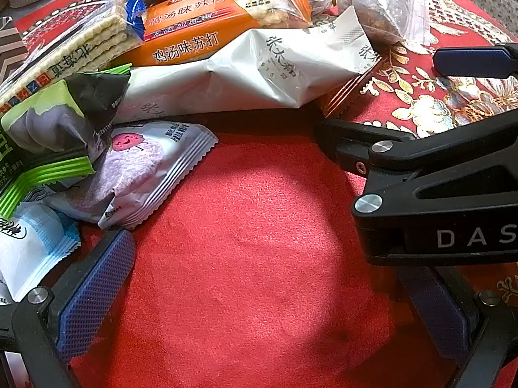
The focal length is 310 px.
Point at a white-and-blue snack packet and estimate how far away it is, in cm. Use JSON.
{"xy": [21, 247], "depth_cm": 8.0}
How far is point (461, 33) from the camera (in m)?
0.212
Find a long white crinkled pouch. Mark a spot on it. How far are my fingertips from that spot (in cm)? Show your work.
Where the fingertips would meet: at (263, 229), depth ≈ 13.1 cm
Long white crinkled pouch: at (266, 69), depth ≈ 12.3 cm
Ahead = object depth - fingertip depth = 12.3 - 13.1 = -0.8 cm
Right of the fingertips ≈ 0.1 cm
Down from the fingertips ≈ -6.7 cm
Straight-line distance = sqrt(ahead^2 + right^2 + down^2) = sqrt((-0.8)^2 + 0.1^2 + (-6.7)^2) = 6.7 cm
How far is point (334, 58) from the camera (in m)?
0.111
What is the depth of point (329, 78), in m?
0.114
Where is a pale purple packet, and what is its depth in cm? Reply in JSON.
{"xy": [149, 157], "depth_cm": 11.3}
